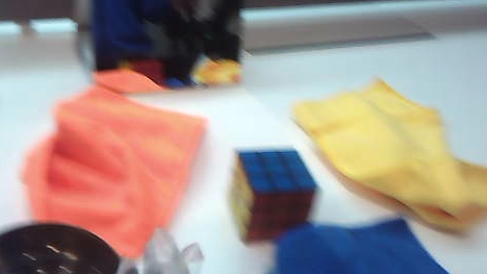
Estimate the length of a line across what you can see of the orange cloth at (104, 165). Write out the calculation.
Real span ≈ 13.6 cm
Edge pixels: (40, 143), (181, 193)
Span in pixels = sqrt((181 - 40)^2 + (193 - 143)^2) = 150 px
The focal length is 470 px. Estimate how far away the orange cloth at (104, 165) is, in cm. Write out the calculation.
Distance = focal length * real span / span in pixels = 470 * 13.6 / 150 = 42.6 cm
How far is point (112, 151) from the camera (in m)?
0.436
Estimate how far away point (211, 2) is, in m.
0.596
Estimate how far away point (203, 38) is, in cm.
60.7
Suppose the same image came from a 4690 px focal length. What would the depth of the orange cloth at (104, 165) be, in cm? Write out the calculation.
Distance = focal length * real span / span in pixels = 4690 * 13.6 / 150 = 425.2 cm
